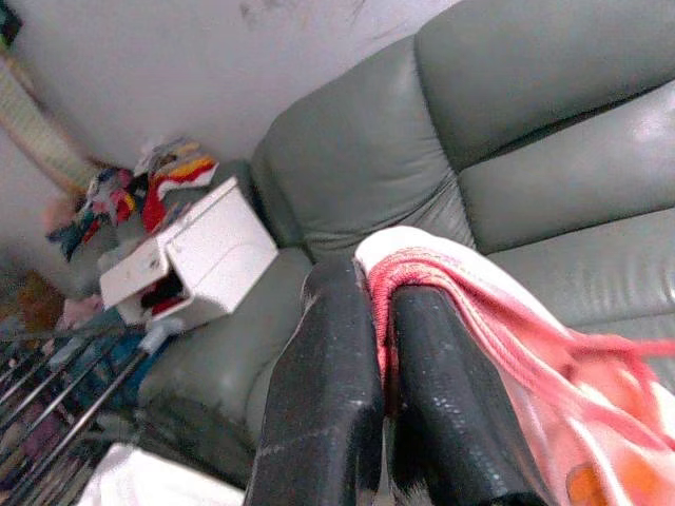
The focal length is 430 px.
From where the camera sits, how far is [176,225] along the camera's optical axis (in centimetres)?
108.2

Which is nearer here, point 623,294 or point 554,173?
point 623,294

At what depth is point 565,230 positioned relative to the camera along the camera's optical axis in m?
0.96

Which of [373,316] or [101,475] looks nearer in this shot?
[373,316]

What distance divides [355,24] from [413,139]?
1.138 ft

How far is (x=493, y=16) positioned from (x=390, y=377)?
105.5 centimetres

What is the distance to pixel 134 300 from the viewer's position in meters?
1.22

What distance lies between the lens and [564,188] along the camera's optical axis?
937 mm

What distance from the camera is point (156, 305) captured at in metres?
1.20

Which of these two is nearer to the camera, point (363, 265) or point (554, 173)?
point (363, 265)

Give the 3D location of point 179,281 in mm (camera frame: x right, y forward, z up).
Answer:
(-414, 1097, -76)

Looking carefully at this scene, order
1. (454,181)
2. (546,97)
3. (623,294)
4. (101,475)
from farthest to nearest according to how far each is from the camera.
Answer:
(454,181), (546,97), (623,294), (101,475)

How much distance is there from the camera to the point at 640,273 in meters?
0.77

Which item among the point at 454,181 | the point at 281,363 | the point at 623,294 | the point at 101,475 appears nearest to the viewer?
the point at 281,363

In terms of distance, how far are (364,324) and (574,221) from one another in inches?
40.14

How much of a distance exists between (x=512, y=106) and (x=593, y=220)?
1.021 ft

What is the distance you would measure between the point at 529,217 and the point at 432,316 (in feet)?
3.32

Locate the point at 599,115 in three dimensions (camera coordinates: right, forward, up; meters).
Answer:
(0.565, 0.921, 0.299)

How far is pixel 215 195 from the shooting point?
1210mm

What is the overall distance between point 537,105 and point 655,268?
0.42m

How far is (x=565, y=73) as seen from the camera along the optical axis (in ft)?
2.95

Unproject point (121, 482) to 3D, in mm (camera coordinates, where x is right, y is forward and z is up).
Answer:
(-317, 613, -333)

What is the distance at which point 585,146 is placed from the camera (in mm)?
924
